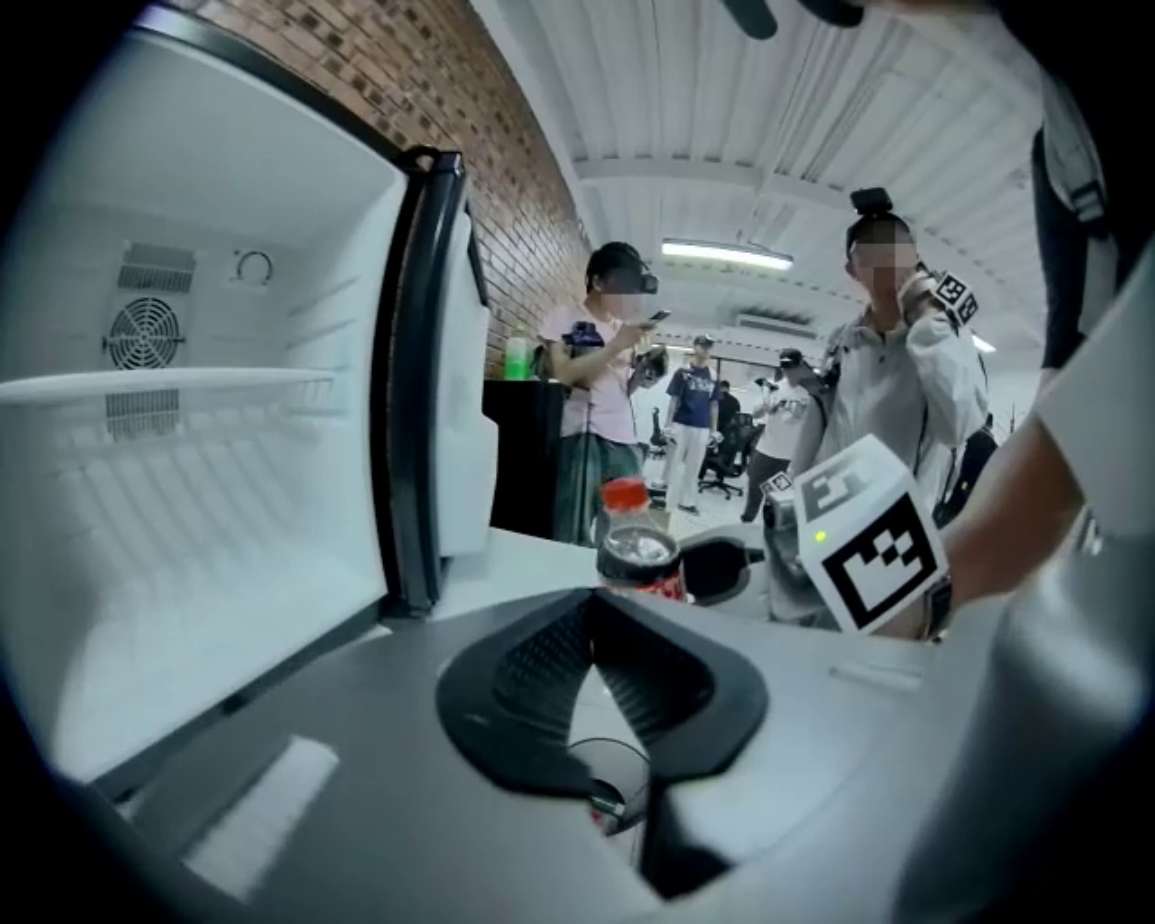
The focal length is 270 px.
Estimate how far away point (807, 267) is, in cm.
227.6
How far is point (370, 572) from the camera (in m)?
0.218
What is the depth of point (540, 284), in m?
1.314
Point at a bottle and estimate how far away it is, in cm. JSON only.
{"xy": [639, 556], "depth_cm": 15.6}
